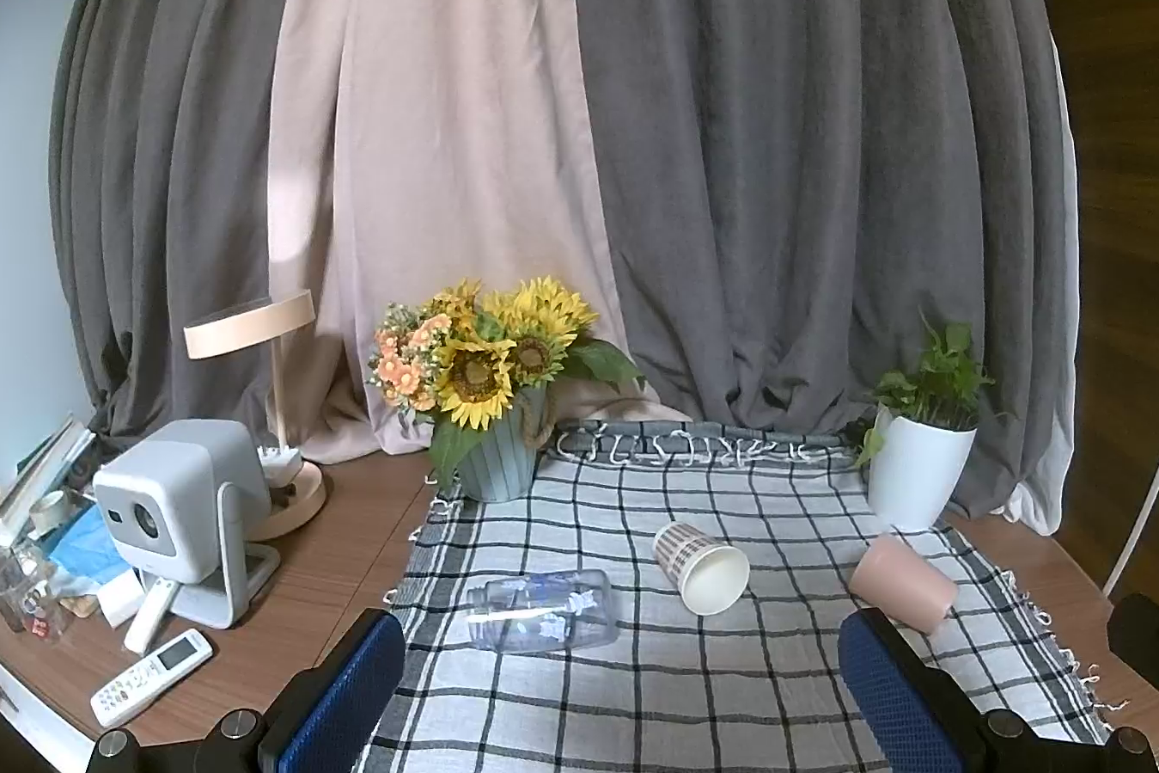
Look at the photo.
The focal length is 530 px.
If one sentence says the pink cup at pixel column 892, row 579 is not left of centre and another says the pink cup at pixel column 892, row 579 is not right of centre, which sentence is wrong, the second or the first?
the second

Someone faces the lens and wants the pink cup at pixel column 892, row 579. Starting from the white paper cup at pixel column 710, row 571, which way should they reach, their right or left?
left

